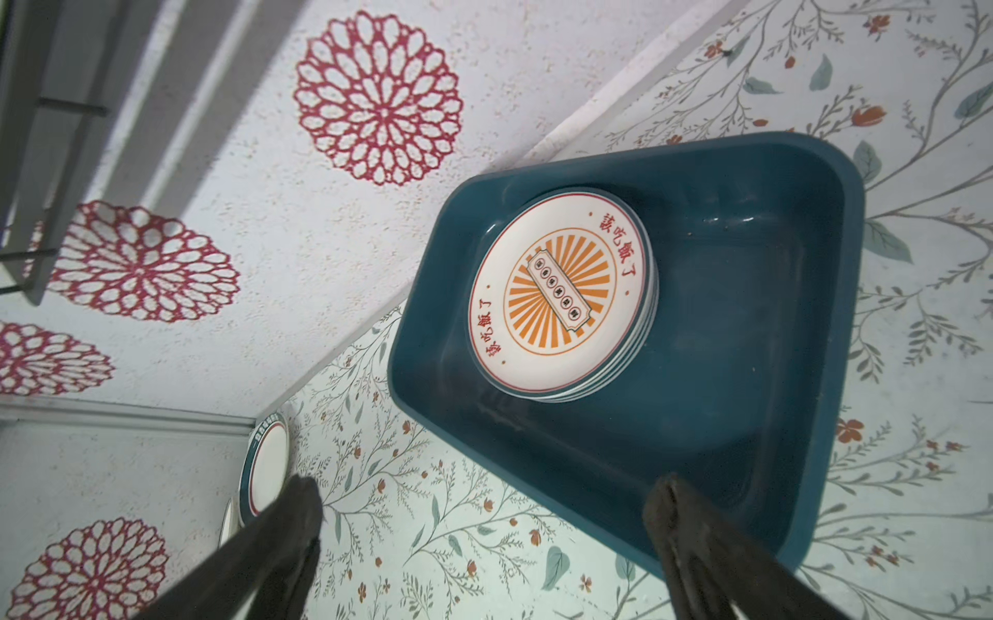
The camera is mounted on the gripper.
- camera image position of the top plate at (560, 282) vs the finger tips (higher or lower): higher
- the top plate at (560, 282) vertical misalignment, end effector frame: down 1.4 in
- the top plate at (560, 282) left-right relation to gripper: right
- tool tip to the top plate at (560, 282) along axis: 8.5 in
